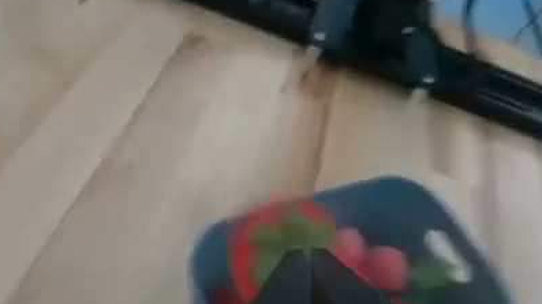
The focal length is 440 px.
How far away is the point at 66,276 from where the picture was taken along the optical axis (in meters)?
0.225

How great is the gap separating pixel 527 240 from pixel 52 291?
13.30 inches

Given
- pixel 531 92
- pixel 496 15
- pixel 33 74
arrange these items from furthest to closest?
pixel 496 15
pixel 531 92
pixel 33 74

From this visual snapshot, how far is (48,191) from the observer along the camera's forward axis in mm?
255

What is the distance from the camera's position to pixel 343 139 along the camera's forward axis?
36.1cm

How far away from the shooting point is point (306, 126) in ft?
1.175

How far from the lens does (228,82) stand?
0.367m

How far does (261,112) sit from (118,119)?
10.9cm

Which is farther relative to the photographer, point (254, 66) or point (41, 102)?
point (254, 66)

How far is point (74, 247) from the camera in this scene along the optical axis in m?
0.237

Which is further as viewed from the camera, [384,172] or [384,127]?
[384,127]

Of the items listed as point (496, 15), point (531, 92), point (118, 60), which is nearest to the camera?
point (118, 60)

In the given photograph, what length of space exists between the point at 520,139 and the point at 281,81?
9.64 inches

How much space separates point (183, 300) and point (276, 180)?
0.362 feet

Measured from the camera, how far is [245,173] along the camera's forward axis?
30.7 centimetres

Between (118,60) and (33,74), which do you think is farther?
(118,60)

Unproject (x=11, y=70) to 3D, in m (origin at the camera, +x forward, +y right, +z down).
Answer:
(0.310, -0.180, -0.057)

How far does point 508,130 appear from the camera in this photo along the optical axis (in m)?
0.441

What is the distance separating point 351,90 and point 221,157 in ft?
0.515

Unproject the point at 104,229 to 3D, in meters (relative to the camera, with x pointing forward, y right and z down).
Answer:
(0.249, -0.095, 0.044)

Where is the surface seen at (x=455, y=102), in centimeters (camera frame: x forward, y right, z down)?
(43.8, 17.9, -4.7)

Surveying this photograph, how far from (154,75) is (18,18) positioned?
11.4 centimetres

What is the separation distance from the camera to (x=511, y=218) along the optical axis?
1.168ft
